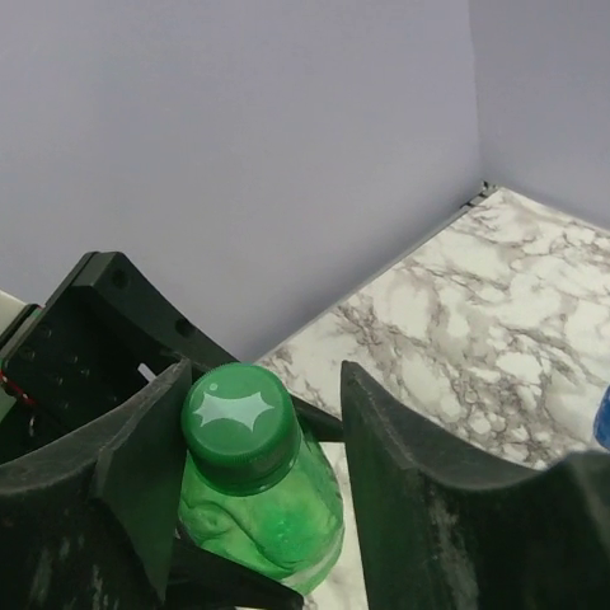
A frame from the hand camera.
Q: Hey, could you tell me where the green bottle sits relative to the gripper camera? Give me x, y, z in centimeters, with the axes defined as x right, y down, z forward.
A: -1.0, 4.4, 12.6
